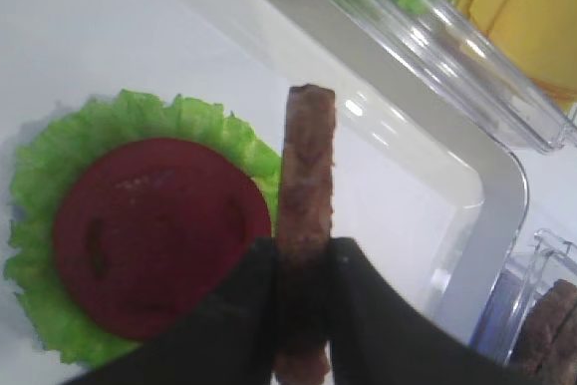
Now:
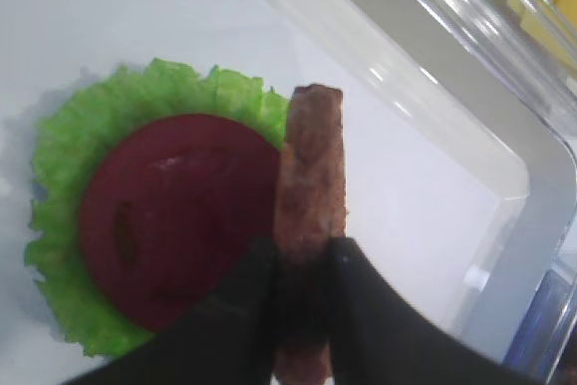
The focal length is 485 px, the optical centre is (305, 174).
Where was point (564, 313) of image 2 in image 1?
[515, 309]
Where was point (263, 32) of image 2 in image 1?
[225, 62]
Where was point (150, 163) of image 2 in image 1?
[120, 182]
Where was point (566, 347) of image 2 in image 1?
[517, 341]
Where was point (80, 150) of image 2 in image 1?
[55, 173]
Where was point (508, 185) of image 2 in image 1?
[463, 194]
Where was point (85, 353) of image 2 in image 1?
[62, 360]
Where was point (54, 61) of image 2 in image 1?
[31, 95]
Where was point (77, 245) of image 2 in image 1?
[53, 261]
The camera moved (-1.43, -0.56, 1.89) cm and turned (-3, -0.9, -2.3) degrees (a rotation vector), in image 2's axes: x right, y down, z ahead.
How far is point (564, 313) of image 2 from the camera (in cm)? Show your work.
In image 1: (515, 309)
Lens distortion: small
Without the rotation = (515, 309) rotated by (3, 0.9, 2.3) degrees = (516, 291)
Parallax in x = 516 - 564 = -48 px
Pixels from centre = 516 - 305 = 211 px
Depth = (focal length × move right - pixels from centre × move ahead) / parallax = (485 × (-1.43) - 211 × 1.89) / (-48) = (-693.55 - 398.79) / (-48) = -1092.34 / (-48) = 22.8 cm
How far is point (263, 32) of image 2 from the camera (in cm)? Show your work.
In image 1: (225, 62)
Lens distortion: small
Without the rotation = (225, 62) rotated by (3, 0.9, 2.3) degrees = (237, 32)
Parallax in x = 237 - 263 = -26 px
Pixels from centre = 237 - 305 = -68 px
Depth = (focal length × move right - pixels from centre × move ahead) / parallax = (485 × (-1.43) - (-68) × 1.89) / (-26) = (-693.55 - (-128.52)) / (-26) = -565.03 / (-26) = 21.7 cm
